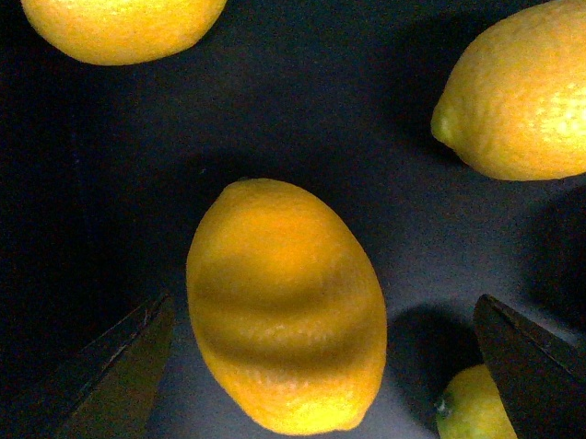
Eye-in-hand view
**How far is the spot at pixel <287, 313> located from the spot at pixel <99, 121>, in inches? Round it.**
Roughly 5 in

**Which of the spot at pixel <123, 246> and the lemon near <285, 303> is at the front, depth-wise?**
The lemon near <285, 303>

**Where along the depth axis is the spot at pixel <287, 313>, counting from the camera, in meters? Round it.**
Roughly 0.10 m

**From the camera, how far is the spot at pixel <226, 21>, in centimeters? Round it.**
Roughly 16 cm

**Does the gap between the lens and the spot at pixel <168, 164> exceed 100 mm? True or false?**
True

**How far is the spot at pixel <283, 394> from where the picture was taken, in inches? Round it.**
Roughly 4 in

